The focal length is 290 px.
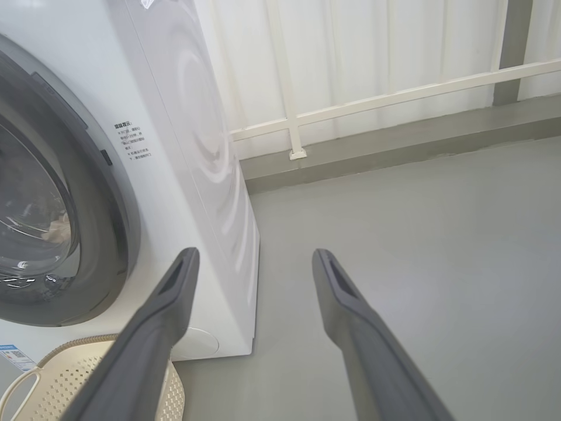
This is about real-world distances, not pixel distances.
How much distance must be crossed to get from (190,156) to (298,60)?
3.244 ft

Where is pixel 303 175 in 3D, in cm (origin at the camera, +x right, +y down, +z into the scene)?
(8.9, -14.6, 124.9)

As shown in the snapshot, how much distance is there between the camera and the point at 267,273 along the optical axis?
81.6 centimetres

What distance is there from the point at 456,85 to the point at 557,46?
372mm

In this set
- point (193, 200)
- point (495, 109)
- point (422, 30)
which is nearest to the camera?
point (193, 200)

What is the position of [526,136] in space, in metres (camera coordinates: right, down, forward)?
(0.929, -0.279, 1.194)

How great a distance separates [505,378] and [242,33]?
4.339ft

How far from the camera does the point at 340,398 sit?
49.7 centimetres

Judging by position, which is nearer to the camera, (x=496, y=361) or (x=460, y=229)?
(x=496, y=361)

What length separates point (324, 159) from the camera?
4.136 ft

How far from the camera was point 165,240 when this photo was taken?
16.31 inches

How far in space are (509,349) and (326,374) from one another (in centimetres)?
32.6

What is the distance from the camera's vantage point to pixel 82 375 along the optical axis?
1.754ft

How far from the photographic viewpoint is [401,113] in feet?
4.614

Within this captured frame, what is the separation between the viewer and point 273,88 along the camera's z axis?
4.221ft

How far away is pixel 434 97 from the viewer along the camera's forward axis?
1377 mm

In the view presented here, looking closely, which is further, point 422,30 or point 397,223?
point 422,30

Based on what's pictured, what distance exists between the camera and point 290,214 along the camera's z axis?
1073mm

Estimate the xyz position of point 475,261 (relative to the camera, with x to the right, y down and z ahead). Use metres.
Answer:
(0.460, 0.123, 0.724)

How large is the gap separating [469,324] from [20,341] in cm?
94.2

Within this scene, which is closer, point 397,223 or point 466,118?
point 397,223

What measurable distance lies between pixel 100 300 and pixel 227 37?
1.149 meters

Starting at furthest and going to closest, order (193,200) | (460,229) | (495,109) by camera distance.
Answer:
(495,109) > (460,229) > (193,200)
